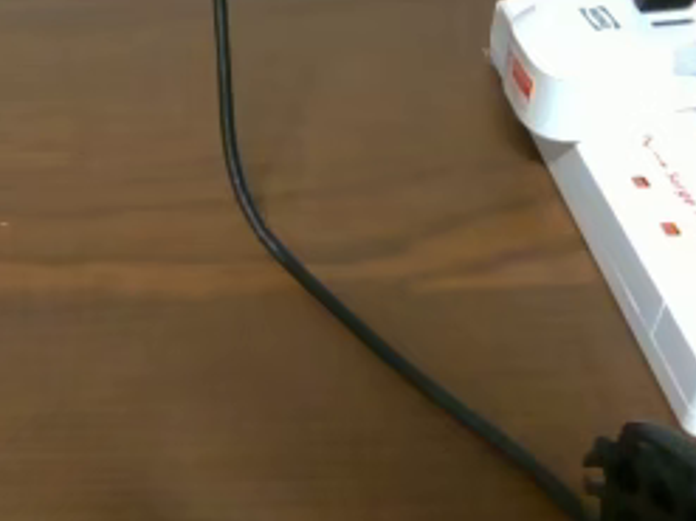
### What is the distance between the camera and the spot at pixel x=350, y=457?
Depth: 26.0 centimetres.

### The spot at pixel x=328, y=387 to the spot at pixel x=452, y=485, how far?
That's roughly 4.4 centimetres.

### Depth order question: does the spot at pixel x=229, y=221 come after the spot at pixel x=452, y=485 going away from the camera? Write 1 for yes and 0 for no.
1

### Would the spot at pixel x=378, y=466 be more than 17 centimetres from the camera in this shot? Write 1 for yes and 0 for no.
1

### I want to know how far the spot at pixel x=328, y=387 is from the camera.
The spot at pixel x=328, y=387 sits about 27.7 centimetres away.

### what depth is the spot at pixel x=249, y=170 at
35.0 centimetres.

